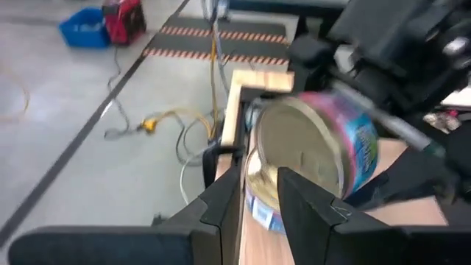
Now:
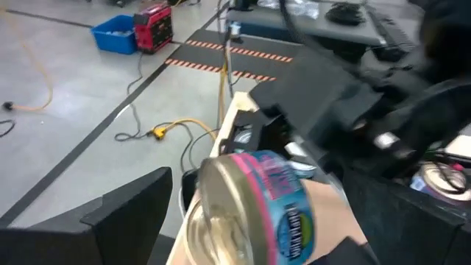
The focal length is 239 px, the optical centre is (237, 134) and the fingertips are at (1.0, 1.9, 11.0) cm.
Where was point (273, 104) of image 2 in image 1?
[320, 50]
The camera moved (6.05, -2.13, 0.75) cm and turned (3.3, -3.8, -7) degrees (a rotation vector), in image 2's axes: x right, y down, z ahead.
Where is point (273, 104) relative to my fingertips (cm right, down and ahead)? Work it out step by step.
In image 1: (320, 50)
Lens distortion: small
With the camera's turn undone = (320, 50) rotated by (-3.3, 3.8, 7) degrees = (346, 75)
Shift in x = 346 - 273 = 73 px
Pixels from centre = 346 - 237 = 109 px
Depth = (focal length × move right - pixels from centre × move ahead) / shift = (239 × 6.05 - 109 × 0.75) / 73 = (1445.95 - 81.75) / 73 = 1364.2 / 73 = 18.7 cm
Right of the camera = (x - centre x) × depth / focal length = (273 - 237) × 18.7 / 239 = 2.8 cm
Down from the camera = (y - centre y) × depth / focal length = (104 - 134) × 18.7 / 239 = -2.3 cm
Offset = (right, down, depth) - fingertips = (2.8, -2.3, 18.7) - (1.0, 1.9, 11.0) = (1.8, -4.2, 7.7) cm
Between the fingers? no
